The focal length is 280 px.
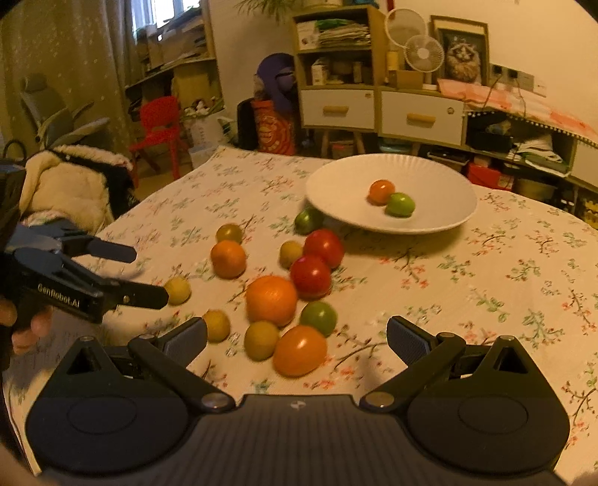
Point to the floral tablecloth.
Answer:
(505,269)

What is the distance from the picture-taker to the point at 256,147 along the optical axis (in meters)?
1.57

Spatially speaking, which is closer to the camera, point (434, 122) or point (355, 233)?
point (355, 233)

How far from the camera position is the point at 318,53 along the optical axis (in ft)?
3.56

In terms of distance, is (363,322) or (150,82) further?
(150,82)

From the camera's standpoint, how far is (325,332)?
0.641 ft

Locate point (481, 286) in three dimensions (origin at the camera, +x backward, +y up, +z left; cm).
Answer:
(-21.7, -2.9, -17.1)

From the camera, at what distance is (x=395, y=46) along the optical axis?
96.9 centimetres

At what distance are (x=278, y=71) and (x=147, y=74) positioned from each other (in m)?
1.46

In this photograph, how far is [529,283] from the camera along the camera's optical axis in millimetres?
203

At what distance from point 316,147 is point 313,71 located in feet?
1.38

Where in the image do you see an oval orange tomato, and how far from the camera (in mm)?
[299,355], 172 mm

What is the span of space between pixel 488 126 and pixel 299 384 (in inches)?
46.01

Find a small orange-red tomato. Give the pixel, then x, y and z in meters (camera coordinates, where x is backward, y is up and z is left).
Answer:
(381, 191), at (-0.330, 0.078, -0.106)

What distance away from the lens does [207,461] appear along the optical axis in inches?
1.39

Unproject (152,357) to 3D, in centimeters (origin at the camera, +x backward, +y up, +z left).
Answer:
(-7.0, -3.0, 4.2)

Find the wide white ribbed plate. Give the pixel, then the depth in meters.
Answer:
(449, 180), 0.322 meters

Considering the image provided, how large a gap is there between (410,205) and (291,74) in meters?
1.24

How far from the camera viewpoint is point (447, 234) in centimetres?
28.5

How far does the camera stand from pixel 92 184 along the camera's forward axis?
0.52 metres

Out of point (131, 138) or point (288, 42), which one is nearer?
point (288, 42)
